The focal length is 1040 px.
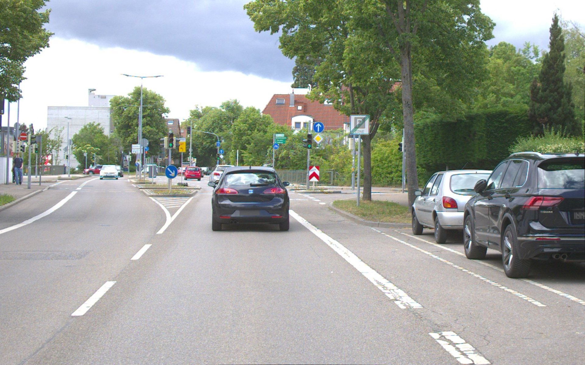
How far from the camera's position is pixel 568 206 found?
42.3ft

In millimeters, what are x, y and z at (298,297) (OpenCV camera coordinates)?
(96, 1366, 12103)

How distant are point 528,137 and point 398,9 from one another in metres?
7.38

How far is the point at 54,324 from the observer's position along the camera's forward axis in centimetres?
995

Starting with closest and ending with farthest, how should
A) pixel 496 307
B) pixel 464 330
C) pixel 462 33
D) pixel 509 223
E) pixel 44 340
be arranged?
pixel 44 340
pixel 464 330
pixel 496 307
pixel 509 223
pixel 462 33

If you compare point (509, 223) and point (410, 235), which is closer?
point (509, 223)

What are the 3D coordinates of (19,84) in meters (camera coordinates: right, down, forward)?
(-7.83, -2.70, 30.12)

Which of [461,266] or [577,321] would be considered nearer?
[577,321]

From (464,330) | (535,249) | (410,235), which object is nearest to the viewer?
(464,330)

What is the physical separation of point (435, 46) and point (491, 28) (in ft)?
4.82

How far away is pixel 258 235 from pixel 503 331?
12798 millimetres

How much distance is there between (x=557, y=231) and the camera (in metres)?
12.9

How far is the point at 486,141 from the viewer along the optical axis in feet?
108

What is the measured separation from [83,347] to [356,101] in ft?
88.4

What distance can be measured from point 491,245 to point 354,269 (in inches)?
79.2

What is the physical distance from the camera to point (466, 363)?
810 cm

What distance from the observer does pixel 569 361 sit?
818 centimetres

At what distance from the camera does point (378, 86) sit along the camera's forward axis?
96.6ft

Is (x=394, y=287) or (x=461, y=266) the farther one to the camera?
(x=461, y=266)

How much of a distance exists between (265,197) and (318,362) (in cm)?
1408

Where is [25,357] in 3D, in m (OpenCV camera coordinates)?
(-2.09, 1.40, 8.23)

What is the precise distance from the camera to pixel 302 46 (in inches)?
1292

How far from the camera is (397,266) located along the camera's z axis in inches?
619
